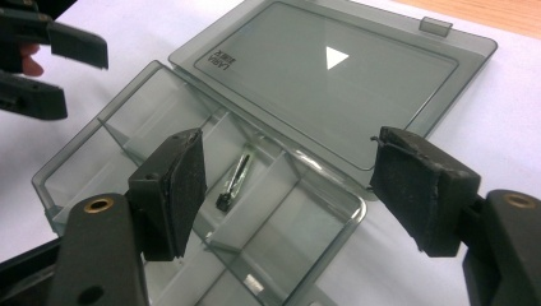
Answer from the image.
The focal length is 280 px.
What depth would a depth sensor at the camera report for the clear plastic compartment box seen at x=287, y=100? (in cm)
21.7 cm
